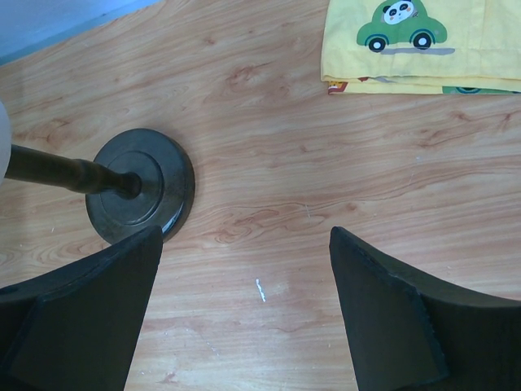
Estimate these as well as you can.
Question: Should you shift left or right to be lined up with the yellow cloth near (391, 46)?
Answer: Right.

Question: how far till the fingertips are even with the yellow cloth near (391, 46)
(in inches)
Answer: 10.1 inches.

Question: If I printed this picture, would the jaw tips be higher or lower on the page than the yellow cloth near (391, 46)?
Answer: Lower.

